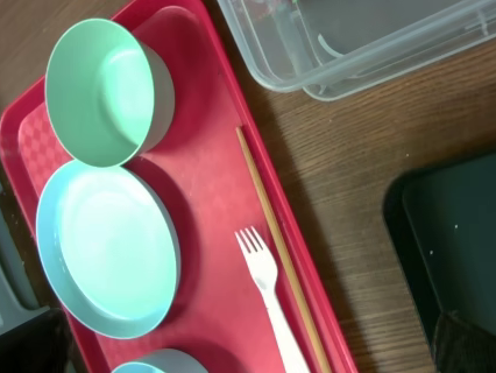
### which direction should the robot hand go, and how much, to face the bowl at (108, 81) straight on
13.5 centimeters to the left / 1.8 centimeters up

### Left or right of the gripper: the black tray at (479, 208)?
Right

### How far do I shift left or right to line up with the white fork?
0.5 centimeters to the right

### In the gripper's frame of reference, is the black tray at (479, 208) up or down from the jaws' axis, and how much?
4.2 centimeters down

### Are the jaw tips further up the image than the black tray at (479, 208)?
No

